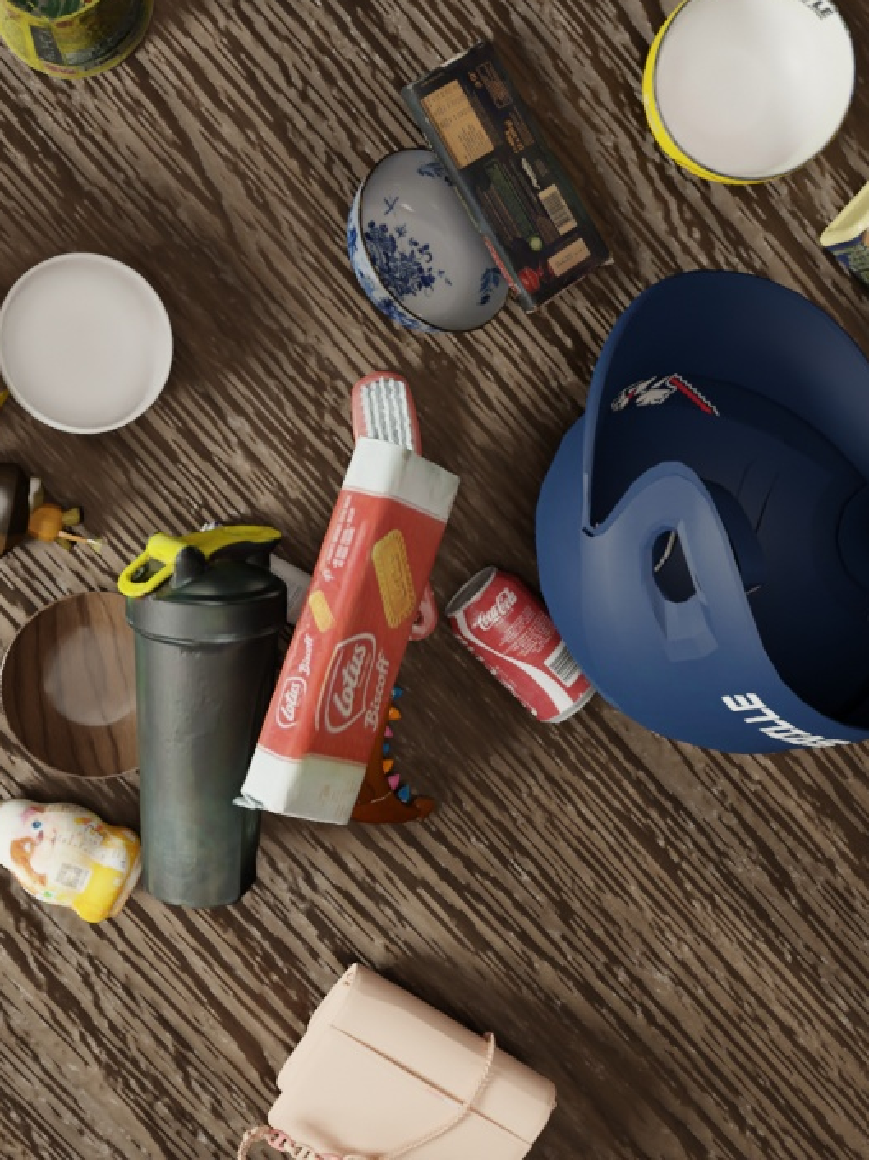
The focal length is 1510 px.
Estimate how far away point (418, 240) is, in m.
0.874
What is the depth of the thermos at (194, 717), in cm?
89.5
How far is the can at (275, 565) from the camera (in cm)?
94.1
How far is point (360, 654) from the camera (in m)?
0.861
